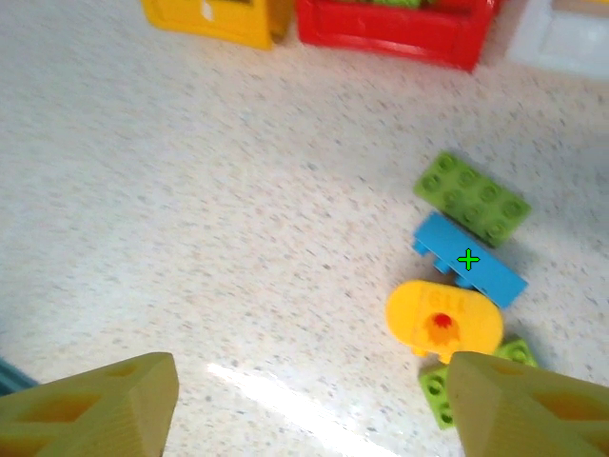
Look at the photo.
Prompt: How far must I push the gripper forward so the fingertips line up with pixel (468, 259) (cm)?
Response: about 11.0 cm

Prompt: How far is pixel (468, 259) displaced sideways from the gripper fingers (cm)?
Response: 8.8 cm right

